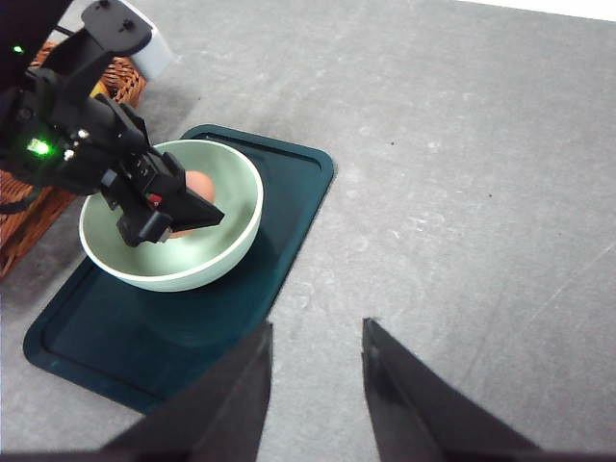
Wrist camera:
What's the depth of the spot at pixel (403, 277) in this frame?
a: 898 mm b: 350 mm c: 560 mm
b
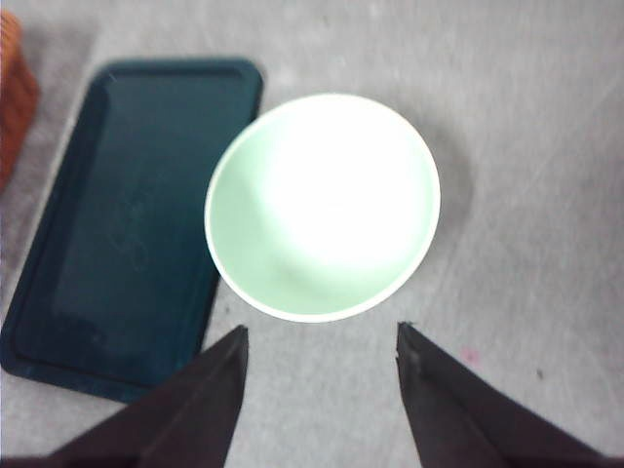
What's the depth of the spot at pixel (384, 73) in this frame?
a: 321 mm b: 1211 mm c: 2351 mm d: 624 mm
a
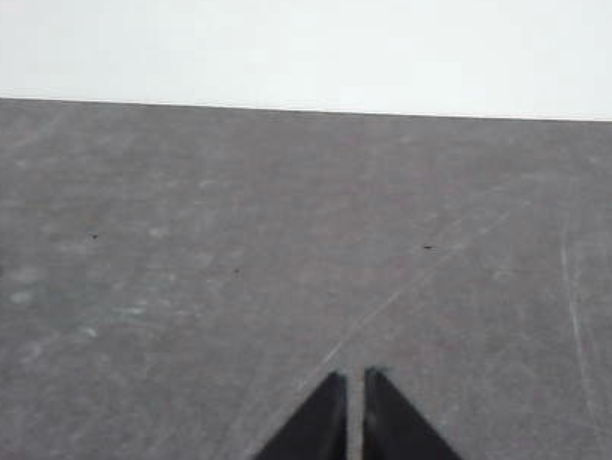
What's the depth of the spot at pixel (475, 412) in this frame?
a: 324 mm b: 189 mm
a
